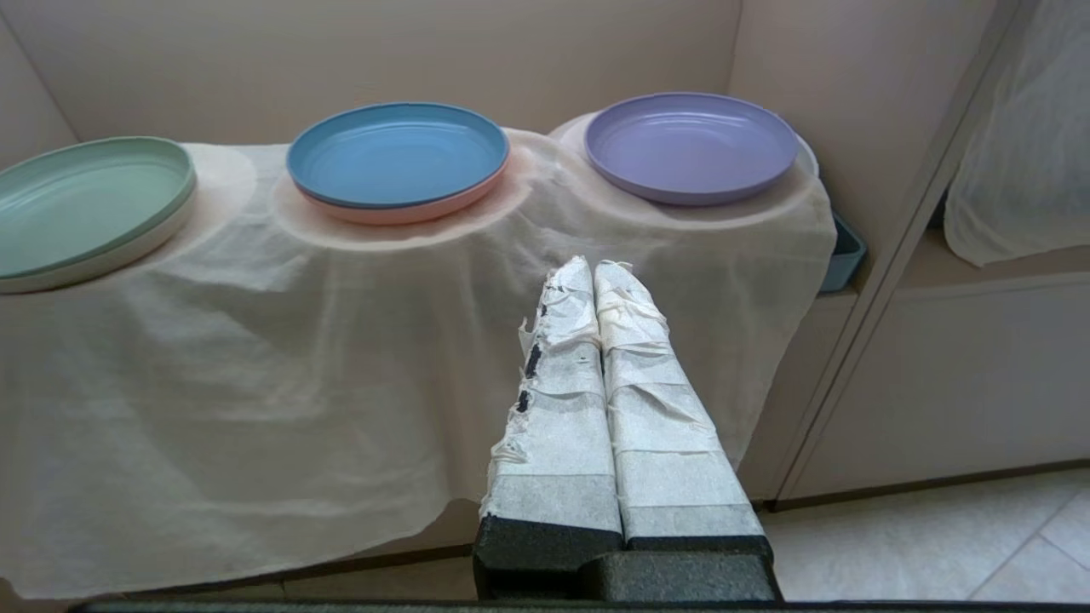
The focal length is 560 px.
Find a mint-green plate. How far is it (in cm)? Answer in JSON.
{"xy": [88, 194], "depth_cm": 48.2}
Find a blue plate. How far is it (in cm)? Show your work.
Location: (392, 156)
Edges: (287, 161), (508, 149)
Size in pixels = √((508 − 287)² + (161 − 149)²) = 221 px
Real size ≈ 19.4 cm
Depth = focal length × real size ÷ size in pixels = 560 × 19.4 ÷ 221 = 49.2 cm
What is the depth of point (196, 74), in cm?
62.1
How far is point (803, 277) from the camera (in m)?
0.469
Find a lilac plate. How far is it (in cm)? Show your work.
Location: (691, 150)
Edges: (587, 149), (796, 149)
Size in pixels = 796 − 587 = 209 px
Real size ≈ 19.0 cm
Depth = focal length × real size ÷ size in pixels = 560 × 19.0 ÷ 209 = 50.9 cm
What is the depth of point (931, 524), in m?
0.750
